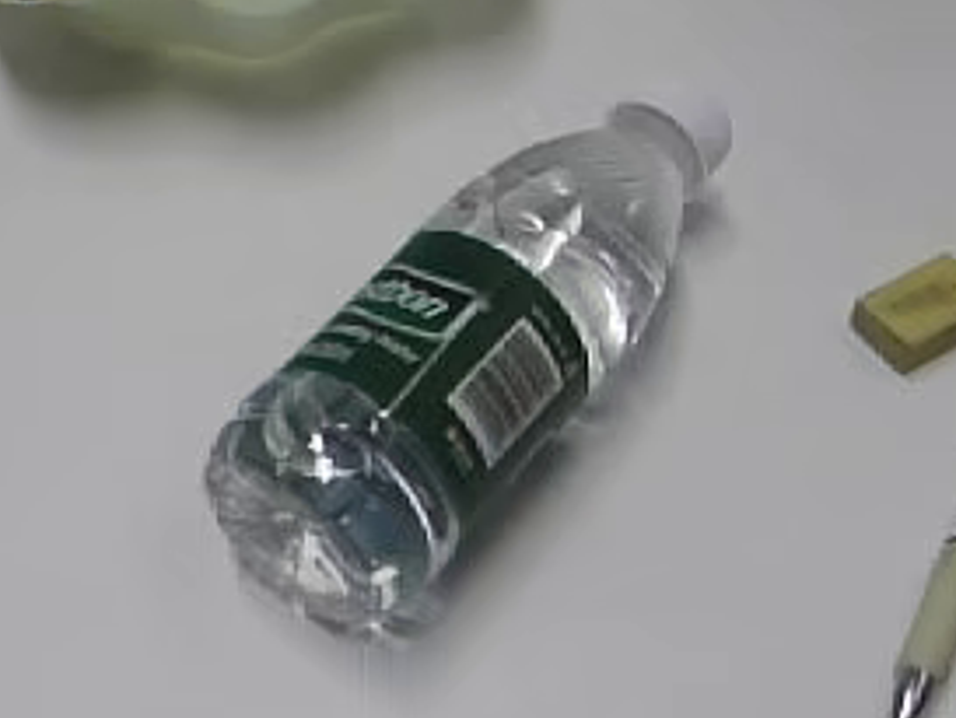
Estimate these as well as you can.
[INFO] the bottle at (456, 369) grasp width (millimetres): 61
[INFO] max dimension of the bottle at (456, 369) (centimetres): 16.3
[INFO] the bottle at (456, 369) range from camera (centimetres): 38.0
